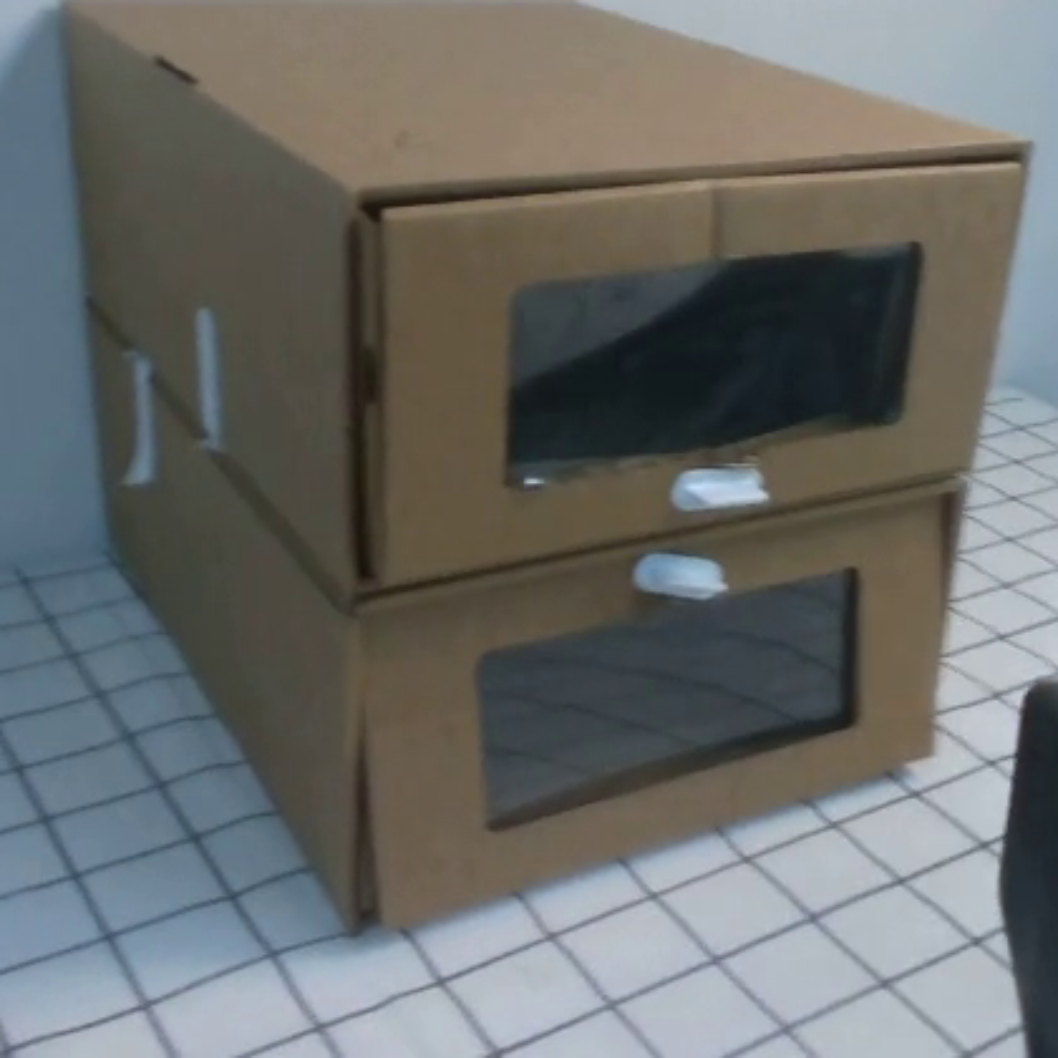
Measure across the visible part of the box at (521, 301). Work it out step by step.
Real size ≈ 39.2 cm
Edges: (94, 301), (1001, 301)
Size in pixels = 1001 − 94 = 907 px
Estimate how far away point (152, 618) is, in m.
0.719
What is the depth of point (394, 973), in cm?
52.7
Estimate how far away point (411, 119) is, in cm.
51.1
